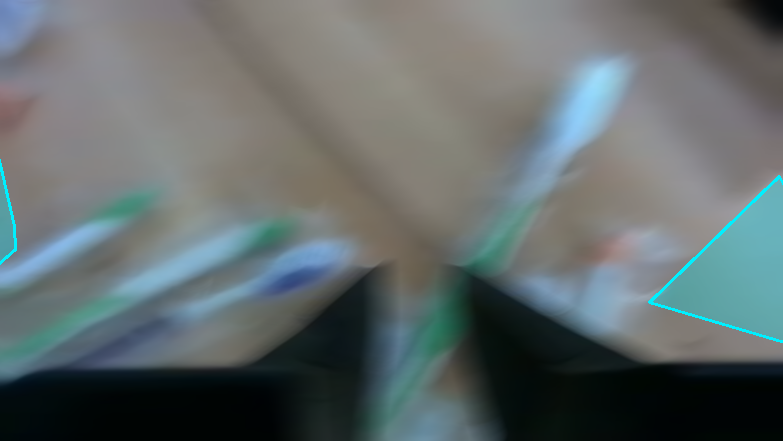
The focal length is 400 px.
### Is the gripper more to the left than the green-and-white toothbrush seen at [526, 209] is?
yes

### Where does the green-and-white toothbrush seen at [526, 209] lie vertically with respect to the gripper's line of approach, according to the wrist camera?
up 1.1 cm

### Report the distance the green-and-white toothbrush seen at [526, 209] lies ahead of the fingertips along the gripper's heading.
approximately 3.2 cm

